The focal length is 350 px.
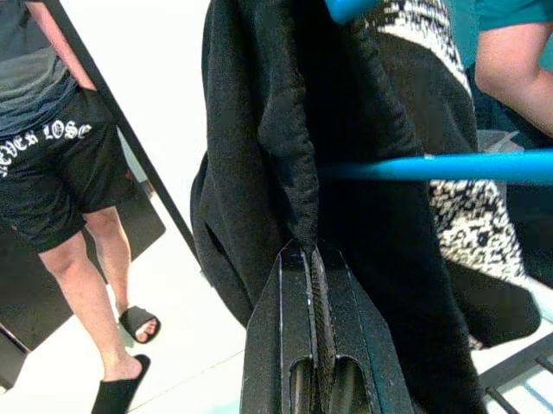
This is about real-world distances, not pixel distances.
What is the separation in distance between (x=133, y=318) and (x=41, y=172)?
592 millimetres

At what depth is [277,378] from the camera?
0.062 meters

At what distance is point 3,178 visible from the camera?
2.899 feet

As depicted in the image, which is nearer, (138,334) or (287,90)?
(287,90)

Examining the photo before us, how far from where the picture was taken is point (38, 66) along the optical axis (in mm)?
880

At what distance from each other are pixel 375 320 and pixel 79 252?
1.127 m

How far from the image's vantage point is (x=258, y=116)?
103 millimetres

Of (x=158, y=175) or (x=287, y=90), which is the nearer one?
(x=287, y=90)

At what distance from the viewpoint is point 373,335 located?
0.070 meters

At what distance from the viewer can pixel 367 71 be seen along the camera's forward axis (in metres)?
0.088

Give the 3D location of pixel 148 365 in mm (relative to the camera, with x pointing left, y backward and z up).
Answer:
(396, -1073, -508)

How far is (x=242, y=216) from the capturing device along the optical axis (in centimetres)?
10.5

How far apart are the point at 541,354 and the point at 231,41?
832 mm

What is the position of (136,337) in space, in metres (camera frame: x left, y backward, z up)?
(0.477, -1.180, -0.464)

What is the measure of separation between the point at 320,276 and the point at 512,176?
0.048 m

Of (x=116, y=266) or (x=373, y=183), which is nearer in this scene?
(x=373, y=183)

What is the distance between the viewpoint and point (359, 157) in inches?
4.08

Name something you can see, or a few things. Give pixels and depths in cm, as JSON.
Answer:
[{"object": "garment", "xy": [297, 173], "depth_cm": 8.9}]
